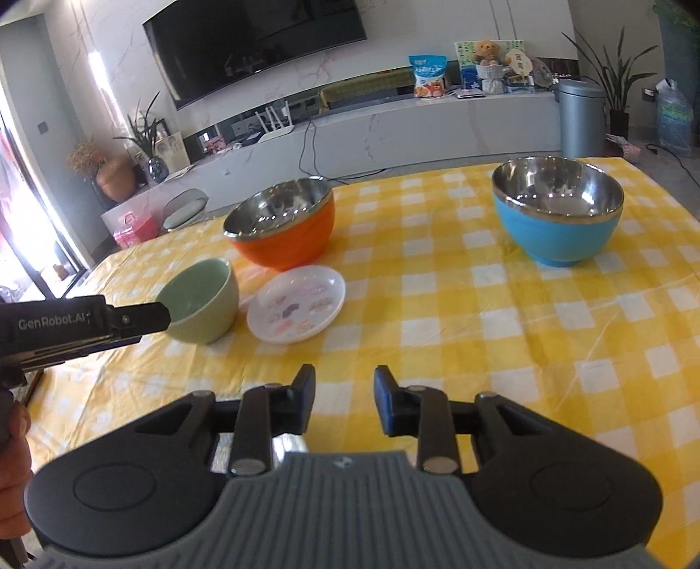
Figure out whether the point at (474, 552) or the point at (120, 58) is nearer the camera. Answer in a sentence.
Of the point at (120, 58) and the point at (474, 552), the camera is closer to the point at (474, 552).
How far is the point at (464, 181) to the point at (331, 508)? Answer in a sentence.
Going straight from the point at (464, 181) to the point at (331, 508) covers 17.5 in.
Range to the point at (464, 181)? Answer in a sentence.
Measured from the camera, the point at (464, 181) is 16.2 in away.
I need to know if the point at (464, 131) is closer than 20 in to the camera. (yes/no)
No
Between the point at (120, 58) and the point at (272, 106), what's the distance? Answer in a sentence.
The real-world distance between the point at (120, 58) and the point at (272, 106) is approximately 49.6 in.
